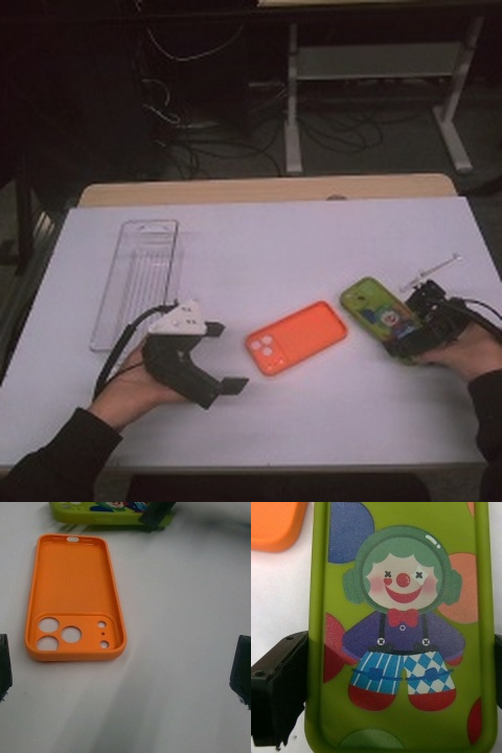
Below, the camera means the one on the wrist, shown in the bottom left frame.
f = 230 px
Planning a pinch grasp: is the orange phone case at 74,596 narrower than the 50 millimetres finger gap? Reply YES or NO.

NO

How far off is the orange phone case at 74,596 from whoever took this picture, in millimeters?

around 206 millimetres

